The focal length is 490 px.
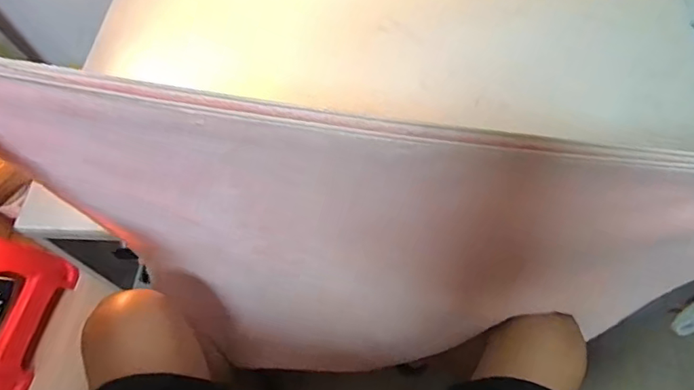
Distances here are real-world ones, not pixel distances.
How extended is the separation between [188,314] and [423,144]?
510 millimetres

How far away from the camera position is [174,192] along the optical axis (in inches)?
19.89

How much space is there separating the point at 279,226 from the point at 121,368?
228 millimetres

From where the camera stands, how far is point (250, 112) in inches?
14.81

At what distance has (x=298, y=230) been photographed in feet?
1.91

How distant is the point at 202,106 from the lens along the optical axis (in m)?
0.38

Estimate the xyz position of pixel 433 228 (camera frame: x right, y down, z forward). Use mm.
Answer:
(92, 35, 501)

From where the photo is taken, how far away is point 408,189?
0.46 metres

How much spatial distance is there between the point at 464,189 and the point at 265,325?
0.44m

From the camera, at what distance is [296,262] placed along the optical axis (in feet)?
2.15

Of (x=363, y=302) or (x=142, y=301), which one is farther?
(x=363, y=302)

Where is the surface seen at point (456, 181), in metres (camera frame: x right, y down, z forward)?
(0.098, -0.011, 0.429)

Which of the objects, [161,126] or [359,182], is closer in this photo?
[161,126]

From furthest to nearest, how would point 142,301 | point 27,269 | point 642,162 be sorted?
point 27,269
point 142,301
point 642,162

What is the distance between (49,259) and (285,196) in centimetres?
76.2

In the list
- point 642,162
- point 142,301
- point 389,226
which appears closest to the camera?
point 642,162

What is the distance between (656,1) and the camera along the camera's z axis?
32.72 inches

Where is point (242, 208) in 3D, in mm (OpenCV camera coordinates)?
(-109, 16, 545)

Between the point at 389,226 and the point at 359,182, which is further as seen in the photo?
the point at 389,226

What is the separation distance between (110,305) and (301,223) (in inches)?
9.16

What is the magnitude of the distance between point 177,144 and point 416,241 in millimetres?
257

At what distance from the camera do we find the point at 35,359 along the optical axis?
1.03 metres

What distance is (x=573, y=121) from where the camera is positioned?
69.3cm
